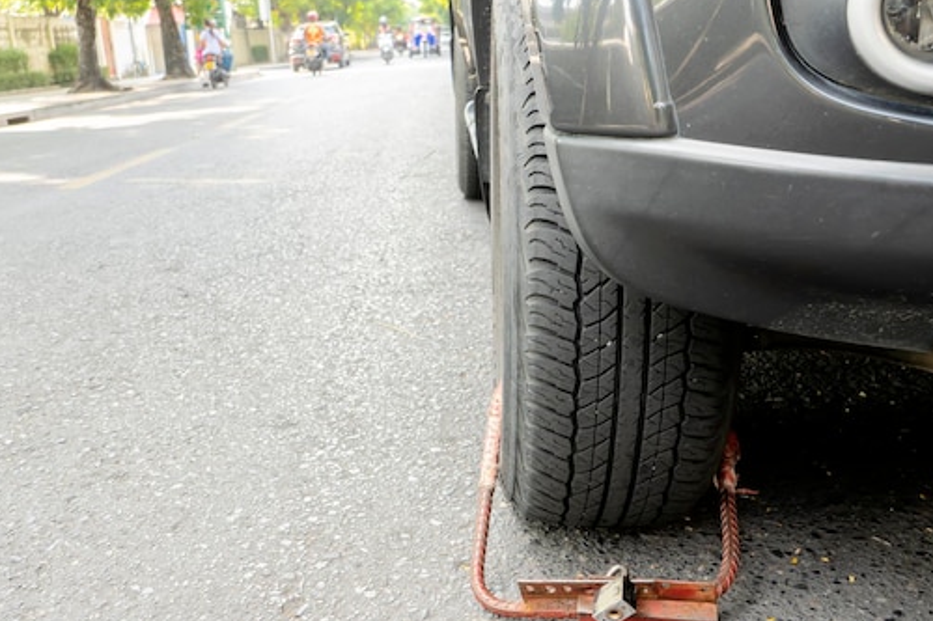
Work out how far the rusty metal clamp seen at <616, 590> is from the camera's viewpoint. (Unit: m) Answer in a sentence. From the lens, the rusty metal clamp seen at <616, 590> is about 1.89 m away.
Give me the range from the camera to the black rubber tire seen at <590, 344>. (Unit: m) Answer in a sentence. From the lens, the black rubber tire seen at <590, 344> is about 1.90 m away.
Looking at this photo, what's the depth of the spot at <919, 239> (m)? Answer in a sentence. The z-distance from the camera to the spot at <919, 239> is 1.70 m.
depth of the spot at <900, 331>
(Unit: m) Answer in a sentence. In this image, the depth of the spot at <900, 331> is roughly 1.76 m.
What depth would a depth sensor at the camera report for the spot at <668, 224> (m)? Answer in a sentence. The depth of the spot at <668, 224> is 1.76 m.
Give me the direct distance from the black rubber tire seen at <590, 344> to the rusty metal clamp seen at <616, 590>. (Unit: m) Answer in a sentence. The distance from the black rubber tire seen at <590, 344> to the rusty metal clamp seen at <616, 590> is 0.31 m.
